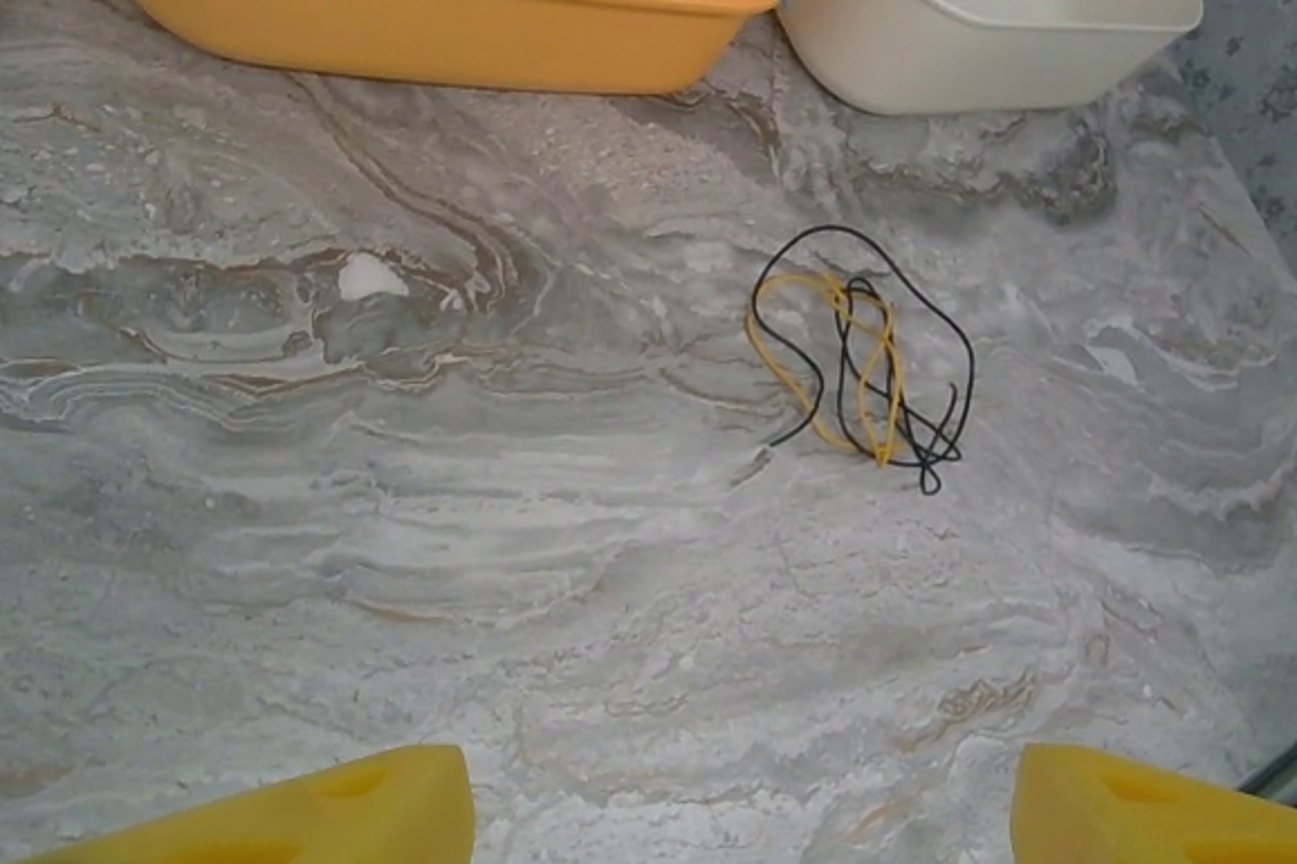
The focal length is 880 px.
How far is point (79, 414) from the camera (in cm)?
23.8
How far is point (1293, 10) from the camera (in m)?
0.61
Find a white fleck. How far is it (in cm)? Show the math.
Position in the image: (371, 274)
Opposite edges: (338, 279), (396, 271)
Apparent span = √((396 - 338)² + (279 - 271)²) = 59 px
Actual span ≈ 1.8 cm
Distance = focal length · actual span / apparent span = 880 · 1.8 / 59 = 26.8 cm
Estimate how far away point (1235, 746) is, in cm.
39.5
